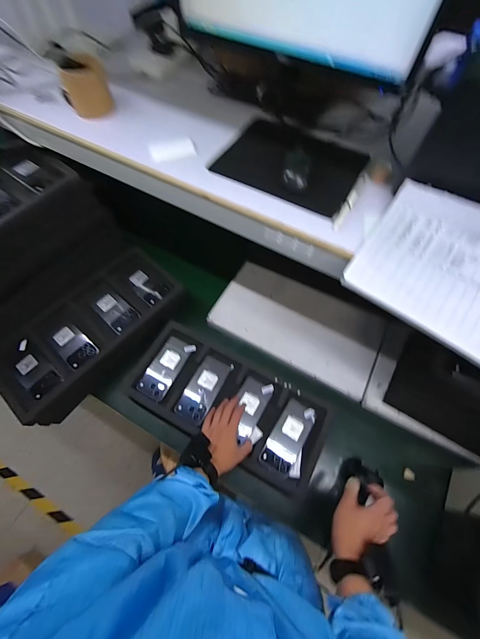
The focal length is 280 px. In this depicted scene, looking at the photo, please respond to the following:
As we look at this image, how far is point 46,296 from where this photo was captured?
68.4 centimetres

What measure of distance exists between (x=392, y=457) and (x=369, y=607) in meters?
0.338

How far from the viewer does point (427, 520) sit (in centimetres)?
59.6

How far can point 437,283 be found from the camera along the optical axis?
1.320 ft

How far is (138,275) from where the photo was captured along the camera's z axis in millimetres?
749

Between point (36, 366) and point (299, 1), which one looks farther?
point (36, 366)

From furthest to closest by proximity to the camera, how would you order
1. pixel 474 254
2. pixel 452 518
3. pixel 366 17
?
1. pixel 452 518
2. pixel 366 17
3. pixel 474 254

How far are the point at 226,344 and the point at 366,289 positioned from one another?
391 millimetres

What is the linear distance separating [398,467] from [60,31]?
4.103 feet

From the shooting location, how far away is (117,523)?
0.348 metres

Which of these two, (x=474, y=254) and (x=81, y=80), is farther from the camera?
(x=81, y=80)

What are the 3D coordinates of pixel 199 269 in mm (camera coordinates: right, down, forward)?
(-113, -140, 787)

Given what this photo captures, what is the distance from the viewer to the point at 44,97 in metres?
0.603

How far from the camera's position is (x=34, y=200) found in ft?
1.954

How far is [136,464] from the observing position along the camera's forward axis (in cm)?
125.3

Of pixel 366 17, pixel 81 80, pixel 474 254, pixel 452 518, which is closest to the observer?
pixel 474 254

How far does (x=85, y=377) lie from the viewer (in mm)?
651

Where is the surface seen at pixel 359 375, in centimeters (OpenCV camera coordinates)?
(31.2, 14.7, 72.8)

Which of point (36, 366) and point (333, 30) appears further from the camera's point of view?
point (36, 366)

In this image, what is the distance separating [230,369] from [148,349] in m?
0.214

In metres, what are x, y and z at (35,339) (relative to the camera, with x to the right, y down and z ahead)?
(-0.503, 0.050, 0.689)

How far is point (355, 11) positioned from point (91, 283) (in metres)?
0.755

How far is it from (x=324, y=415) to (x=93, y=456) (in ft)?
3.768
